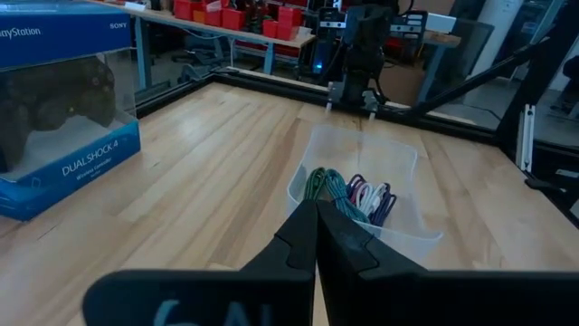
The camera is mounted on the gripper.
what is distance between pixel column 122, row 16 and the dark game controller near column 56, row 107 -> 13 cm
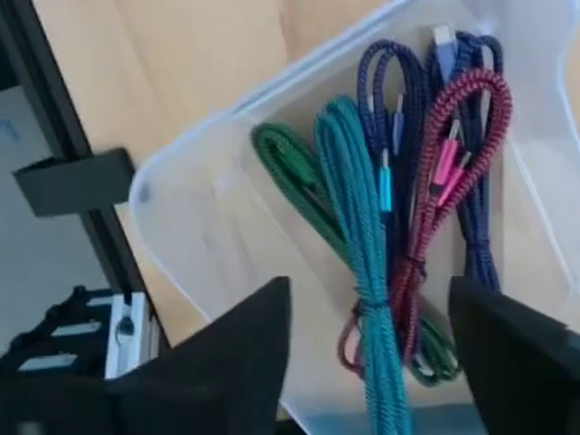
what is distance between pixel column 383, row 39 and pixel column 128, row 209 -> 15 cm
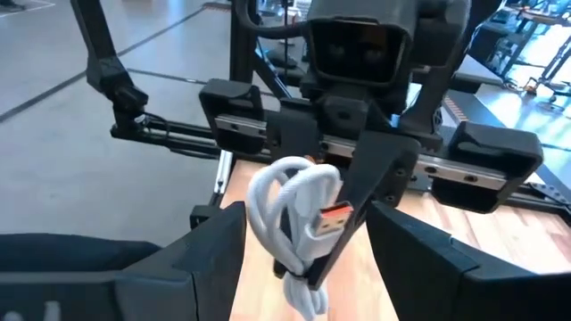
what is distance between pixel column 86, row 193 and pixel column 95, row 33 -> 120 cm
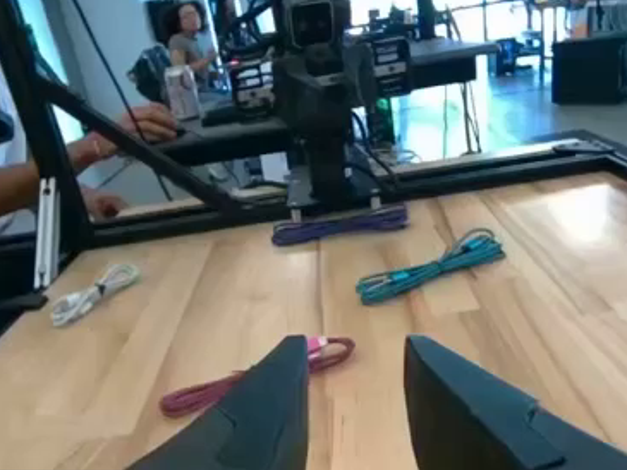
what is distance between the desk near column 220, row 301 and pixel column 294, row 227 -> 18 cm
